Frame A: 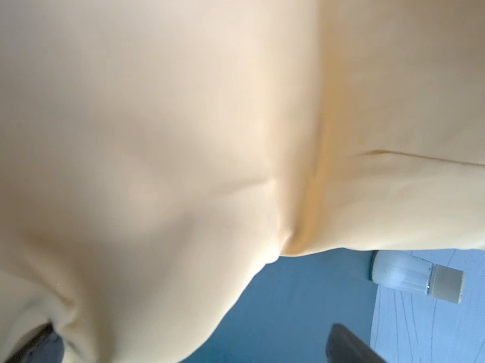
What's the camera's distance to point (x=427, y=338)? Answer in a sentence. The distance from the camera to point (x=427, y=338) is 0.564 m.
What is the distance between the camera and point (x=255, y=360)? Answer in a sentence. Point (x=255, y=360) is at a depth of 0.208 m.
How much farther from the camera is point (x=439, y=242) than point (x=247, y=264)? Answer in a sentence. Point (x=439, y=242) sits deeper in the scene than point (x=247, y=264), by 0.041 m.
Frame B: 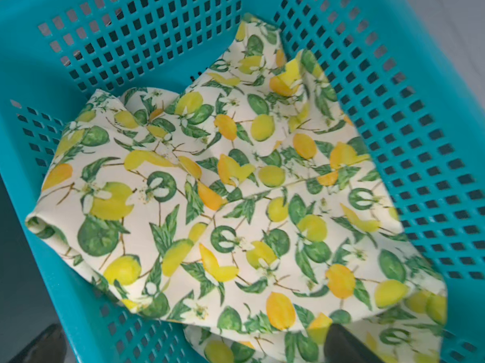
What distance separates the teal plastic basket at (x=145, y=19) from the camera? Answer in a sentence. The teal plastic basket at (x=145, y=19) is at a depth of 0.213 m.
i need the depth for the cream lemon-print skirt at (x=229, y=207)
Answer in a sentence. From the lens, the cream lemon-print skirt at (x=229, y=207) is about 0.201 m away.
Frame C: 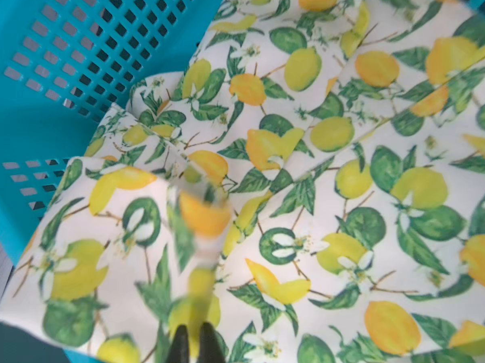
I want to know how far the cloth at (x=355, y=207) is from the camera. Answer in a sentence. The cloth at (x=355, y=207) lies at roughly 0.152 m from the camera.
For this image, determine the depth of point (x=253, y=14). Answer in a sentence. Seen from the camera, point (x=253, y=14) lies at a depth of 0.185 m.
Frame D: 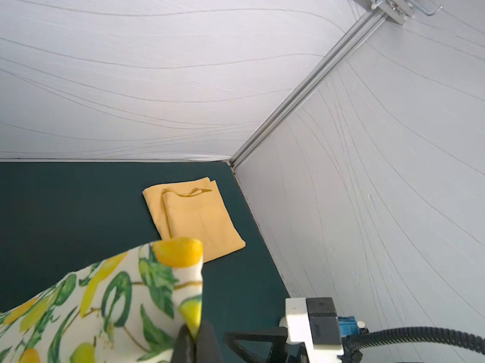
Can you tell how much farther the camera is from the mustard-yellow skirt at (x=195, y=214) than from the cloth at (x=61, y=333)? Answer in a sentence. The mustard-yellow skirt at (x=195, y=214) is more remote from the camera than the cloth at (x=61, y=333) by 0.590 m.
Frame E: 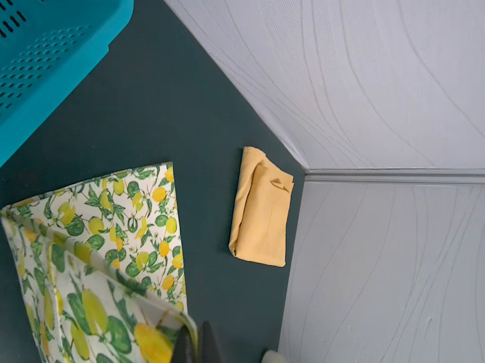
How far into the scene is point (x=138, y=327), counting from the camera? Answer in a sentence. Seen from the camera, point (x=138, y=327) lies at a depth of 0.098 m.
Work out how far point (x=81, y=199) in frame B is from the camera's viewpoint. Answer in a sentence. Relative to the camera, point (x=81, y=199) in frame B sits at a depth of 0.127 m.
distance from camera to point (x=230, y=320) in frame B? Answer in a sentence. Point (x=230, y=320) in frame B lies at roughly 0.184 m from the camera.
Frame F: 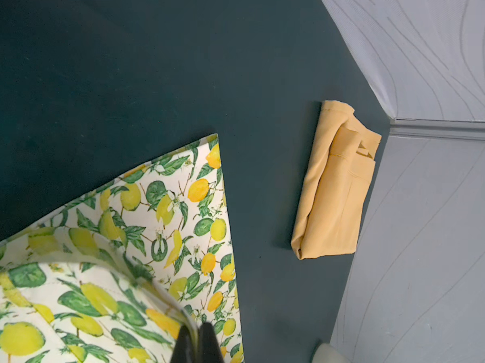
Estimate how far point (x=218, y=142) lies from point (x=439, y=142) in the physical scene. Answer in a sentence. The distance of point (x=439, y=142) from point (x=218, y=142) is about 0.579 m.
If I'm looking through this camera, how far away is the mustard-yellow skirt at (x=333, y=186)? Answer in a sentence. Relative to the camera, the mustard-yellow skirt at (x=333, y=186) sits at a depth of 0.410 m.
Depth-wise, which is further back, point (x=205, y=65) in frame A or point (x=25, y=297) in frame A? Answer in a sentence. Between point (x=205, y=65) in frame A and point (x=25, y=297) in frame A, the greater distance from the camera belongs to point (x=205, y=65) in frame A.
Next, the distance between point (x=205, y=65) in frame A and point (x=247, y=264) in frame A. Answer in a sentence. A string stretched from point (x=205, y=65) in frame A to point (x=247, y=264) in frame A would measure 0.102 m.
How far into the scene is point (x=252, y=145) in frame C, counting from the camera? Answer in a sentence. Point (x=252, y=145) in frame C lies at roughly 0.158 m from the camera.
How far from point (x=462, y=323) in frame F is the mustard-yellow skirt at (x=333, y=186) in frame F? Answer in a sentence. In the real scene, the mustard-yellow skirt at (x=333, y=186) in frame F and point (x=462, y=323) in frame F are separated by 0.405 m, point to point.
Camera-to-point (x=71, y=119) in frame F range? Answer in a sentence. Point (x=71, y=119) in frame F sits 0.157 m from the camera.
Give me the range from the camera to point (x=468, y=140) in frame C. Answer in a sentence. By my estimate, point (x=468, y=140) in frame C is 0.156 m from the camera.
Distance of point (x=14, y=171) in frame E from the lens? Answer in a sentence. The camera sees point (x=14, y=171) in frame E at a depth of 0.230 m.
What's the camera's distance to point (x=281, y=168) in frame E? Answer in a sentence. From where the picture was taken, point (x=281, y=168) in frame E is about 0.699 m away.
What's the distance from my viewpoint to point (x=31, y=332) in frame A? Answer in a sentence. The z-distance from the camera to point (x=31, y=332) in frame A is 0.073 m.
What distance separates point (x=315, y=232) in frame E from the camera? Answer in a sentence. The z-distance from the camera to point (x=315, y=232) in frame E is 0.828 m.
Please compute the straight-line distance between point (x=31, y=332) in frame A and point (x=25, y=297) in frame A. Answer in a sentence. Point (x=31, y=332) in frame A and point (x=25, y=297) in frame A are 0.011 m apart.
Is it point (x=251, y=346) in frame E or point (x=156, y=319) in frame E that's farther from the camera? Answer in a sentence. Checking point (x=251, y=346) in frame E against point (x=156, y=319) in frame E, the farther from the camera turns out to be point (x=251, y=346) in frame E.
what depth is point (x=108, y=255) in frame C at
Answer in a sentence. The z-distance from the camera to point (x=108, y=255) in frame C is 0.109 m.
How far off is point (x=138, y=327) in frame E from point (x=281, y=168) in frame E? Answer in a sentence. The distance separating point (x=281, y=168) in frame E and point (x=138, y=327) in frame E is roughly 0.620 m.
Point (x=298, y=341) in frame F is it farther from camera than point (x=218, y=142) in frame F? yes
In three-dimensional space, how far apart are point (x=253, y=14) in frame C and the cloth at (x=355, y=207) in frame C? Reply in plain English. Straight-line distance, point (x=253, y=14) in frame C to the cloth at (x=355, y=207) in frame C: 0.130 m.
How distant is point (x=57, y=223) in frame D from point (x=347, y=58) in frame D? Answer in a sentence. The Euclidean distance from point (x=347, y=58) in frame D to point (x=57, y=223) in frame D measures 0.758 m.
